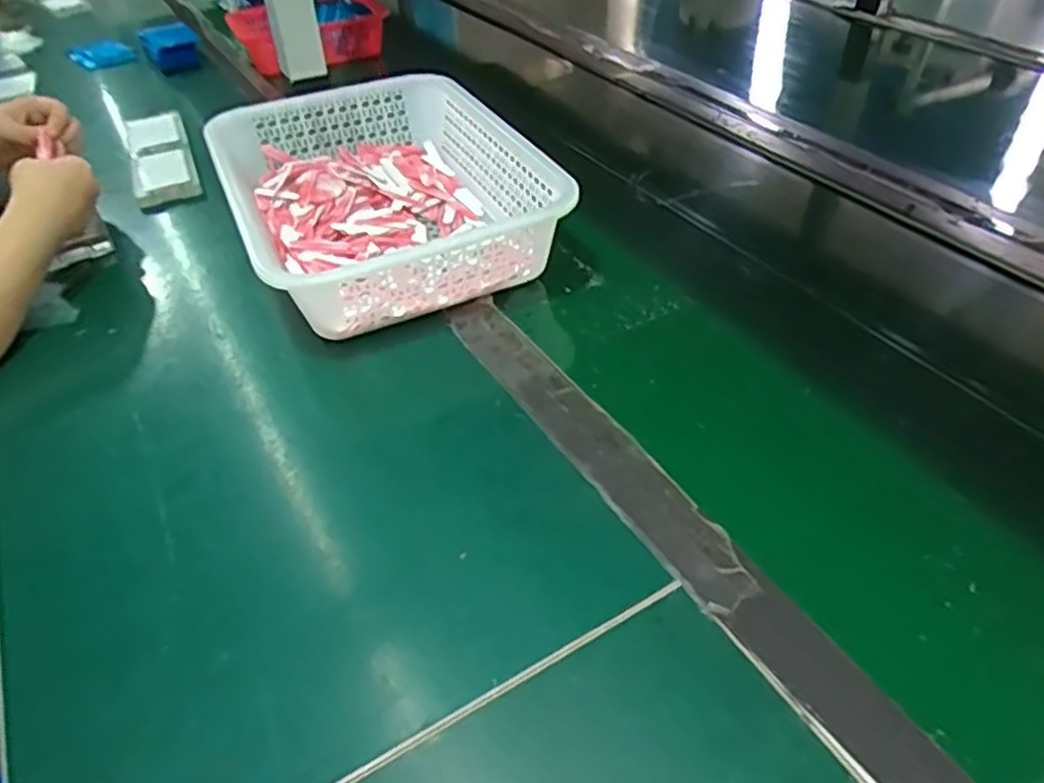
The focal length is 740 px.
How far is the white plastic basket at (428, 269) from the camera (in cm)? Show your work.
Edge pixels: (255, 272), (571, 175)
Real size ≈ 31.5 cm
Apparent size = √((571 − 255)² + (272 − 175)²) = 331 px
Distance = focal length × real size / apparent size = 740 × 31.5 / 331 = 70.4 cm
